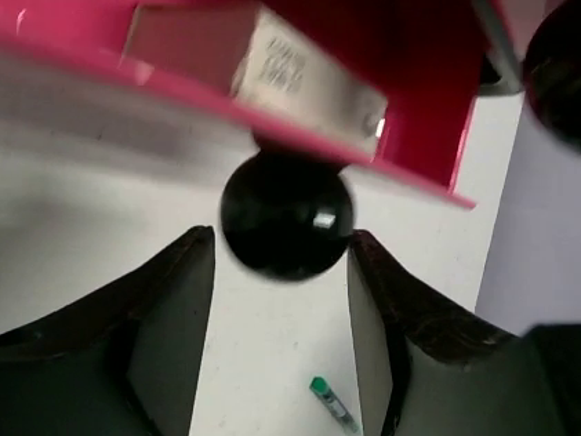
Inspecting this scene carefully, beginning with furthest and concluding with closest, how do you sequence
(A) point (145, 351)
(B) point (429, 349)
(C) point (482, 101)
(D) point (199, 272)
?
(C) point (482, 101)
(D) point (199, 272)
(A) point (145, 351)
(B) point (429, 349)

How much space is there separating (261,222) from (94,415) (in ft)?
0.170

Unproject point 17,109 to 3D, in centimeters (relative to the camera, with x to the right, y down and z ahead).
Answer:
(-8.3, -3.3, 16.3)

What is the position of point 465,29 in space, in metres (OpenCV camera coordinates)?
(0.061, -0.065, 0.182)

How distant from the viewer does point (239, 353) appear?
297mm

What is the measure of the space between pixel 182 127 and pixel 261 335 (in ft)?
0.461

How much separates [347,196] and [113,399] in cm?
6.2

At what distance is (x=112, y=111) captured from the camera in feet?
0.629

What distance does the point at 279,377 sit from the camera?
34.1 centimetres

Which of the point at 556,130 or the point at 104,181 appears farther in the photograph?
the point at 104,181

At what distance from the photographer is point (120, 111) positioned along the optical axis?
0.637 ft

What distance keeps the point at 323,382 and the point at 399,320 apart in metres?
0.320

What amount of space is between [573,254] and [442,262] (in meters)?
0.292

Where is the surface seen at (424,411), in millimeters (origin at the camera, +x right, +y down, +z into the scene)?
(15, 22, 63)

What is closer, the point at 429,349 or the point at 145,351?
the point at 429,349

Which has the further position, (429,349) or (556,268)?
(556,268)

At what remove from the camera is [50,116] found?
0.172 meters

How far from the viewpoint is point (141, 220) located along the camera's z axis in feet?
0.708

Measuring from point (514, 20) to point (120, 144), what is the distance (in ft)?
0.461

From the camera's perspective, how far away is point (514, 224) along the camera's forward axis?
0.806m

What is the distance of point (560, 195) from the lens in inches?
30.63

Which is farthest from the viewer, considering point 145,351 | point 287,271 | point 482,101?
point 482,101

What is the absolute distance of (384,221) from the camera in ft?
1.398
